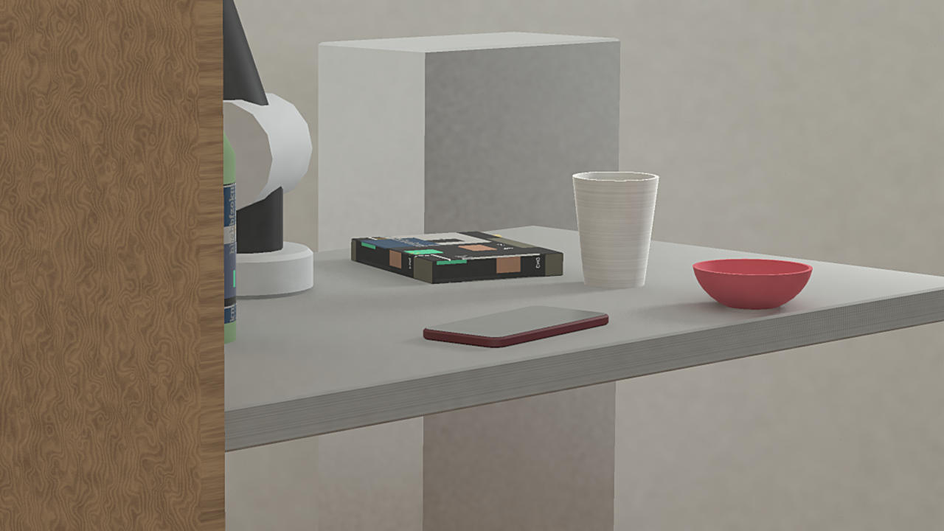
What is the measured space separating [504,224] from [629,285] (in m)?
1.79

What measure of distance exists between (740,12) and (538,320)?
9.291ft

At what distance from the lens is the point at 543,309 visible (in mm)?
2301

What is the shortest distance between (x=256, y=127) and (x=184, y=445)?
20.44 inches

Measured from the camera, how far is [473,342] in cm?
217.4

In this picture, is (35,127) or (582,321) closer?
(35,127)

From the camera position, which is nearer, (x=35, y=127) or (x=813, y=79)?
(x=35, y=127)

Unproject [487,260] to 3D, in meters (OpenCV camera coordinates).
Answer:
(0.014, -0.004, 2.511)

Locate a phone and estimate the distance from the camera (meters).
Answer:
(515,327), 2.213 meters

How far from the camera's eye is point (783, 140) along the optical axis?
502.5 centimetres

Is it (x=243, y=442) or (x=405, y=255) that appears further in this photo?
(x=405, y=255)

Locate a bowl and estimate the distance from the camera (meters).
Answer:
(752, 282), 2.333 meters

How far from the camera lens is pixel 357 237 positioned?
167.18 inches

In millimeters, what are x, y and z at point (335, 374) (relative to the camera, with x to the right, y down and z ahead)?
(-95, 76, 2053)

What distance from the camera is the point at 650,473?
5142mm

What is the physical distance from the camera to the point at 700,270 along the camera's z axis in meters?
2.36

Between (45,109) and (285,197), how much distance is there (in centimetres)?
320.8

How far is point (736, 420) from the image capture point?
5104 millimetres

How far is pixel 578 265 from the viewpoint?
2.61 metres
